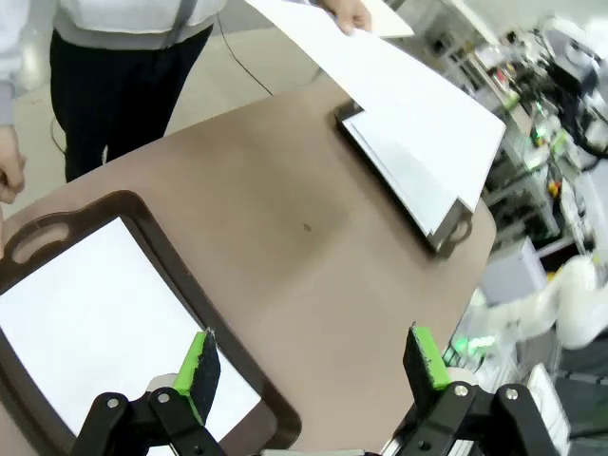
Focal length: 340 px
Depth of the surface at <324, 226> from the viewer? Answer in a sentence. It's about 57.3 cm away.
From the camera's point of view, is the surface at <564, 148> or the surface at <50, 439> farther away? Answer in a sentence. The surface at <564, 148>, it's more distant.
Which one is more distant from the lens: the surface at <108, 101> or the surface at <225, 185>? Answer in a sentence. The surface at <108, 101> is further away.
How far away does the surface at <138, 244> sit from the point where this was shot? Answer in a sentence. It's about 40.0 cm away.
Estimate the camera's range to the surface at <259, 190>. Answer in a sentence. The depth is 53.2 cm.
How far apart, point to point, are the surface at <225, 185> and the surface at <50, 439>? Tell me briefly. Around 42.4 cm, point to point.
